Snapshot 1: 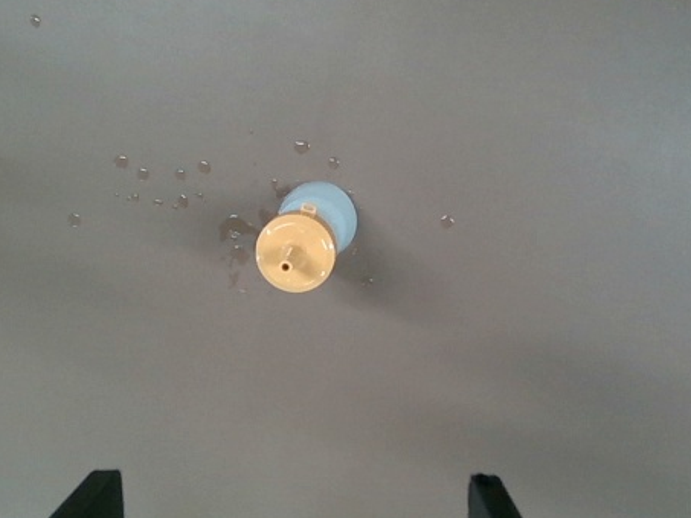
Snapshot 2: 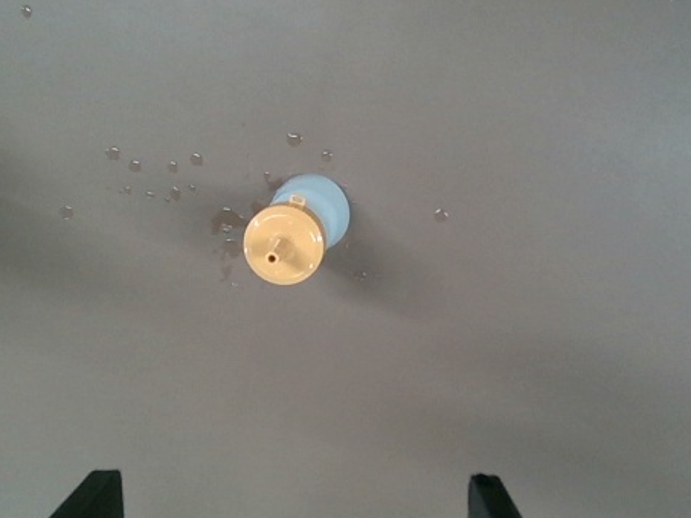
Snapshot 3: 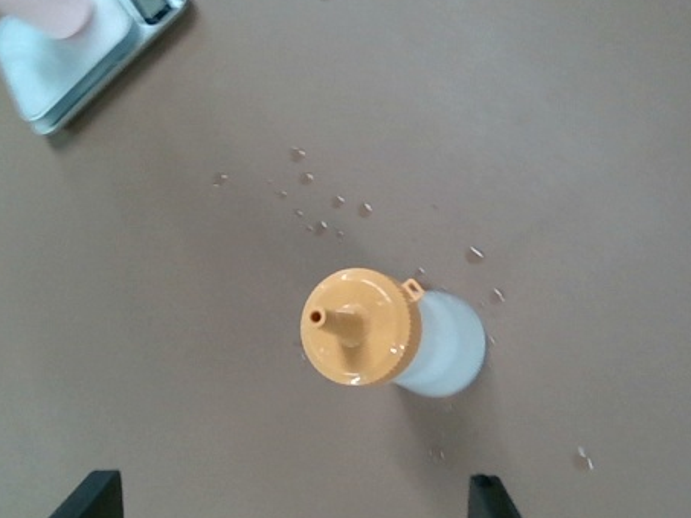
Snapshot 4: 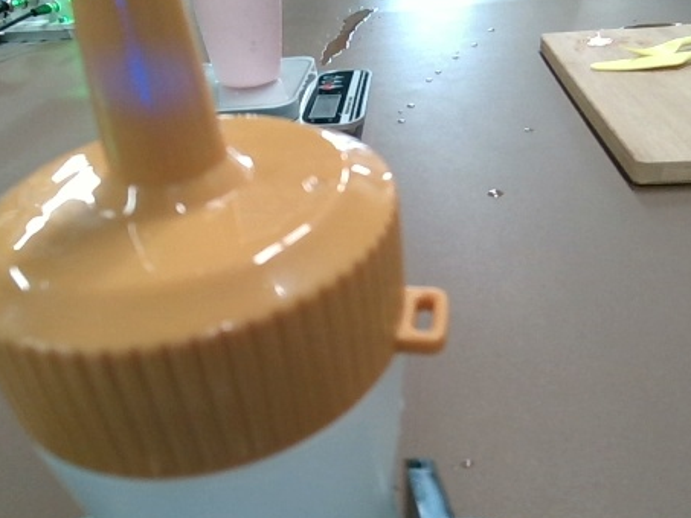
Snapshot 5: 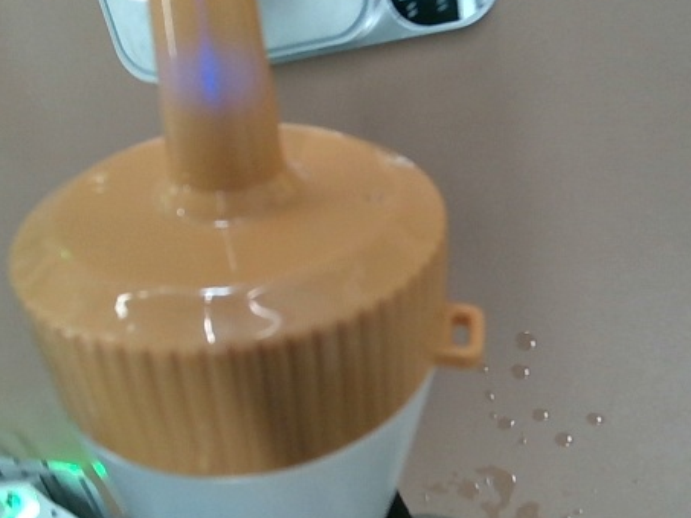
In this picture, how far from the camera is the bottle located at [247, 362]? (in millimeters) 97
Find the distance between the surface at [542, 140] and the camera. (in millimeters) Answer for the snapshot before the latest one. 456
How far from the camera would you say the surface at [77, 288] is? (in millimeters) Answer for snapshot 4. 66
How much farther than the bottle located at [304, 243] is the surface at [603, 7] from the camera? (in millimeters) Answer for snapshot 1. 110
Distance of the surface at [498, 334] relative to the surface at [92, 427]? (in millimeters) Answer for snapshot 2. 421
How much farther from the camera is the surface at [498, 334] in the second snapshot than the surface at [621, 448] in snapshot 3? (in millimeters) 196
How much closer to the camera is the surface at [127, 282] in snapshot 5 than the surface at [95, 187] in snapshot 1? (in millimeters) 458
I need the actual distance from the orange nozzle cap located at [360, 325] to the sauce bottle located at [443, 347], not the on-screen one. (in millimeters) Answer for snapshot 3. 73
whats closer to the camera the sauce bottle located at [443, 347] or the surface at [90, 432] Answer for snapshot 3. sauce bottle located at [443, 347]
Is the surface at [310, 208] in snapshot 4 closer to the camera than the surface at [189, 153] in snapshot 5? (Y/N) Y
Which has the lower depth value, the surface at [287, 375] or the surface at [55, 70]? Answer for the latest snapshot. surface at [287, 375]
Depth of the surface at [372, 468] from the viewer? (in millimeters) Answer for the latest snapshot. 124
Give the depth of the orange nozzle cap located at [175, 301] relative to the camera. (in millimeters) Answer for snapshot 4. 65
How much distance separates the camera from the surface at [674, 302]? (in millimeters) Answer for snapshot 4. 287
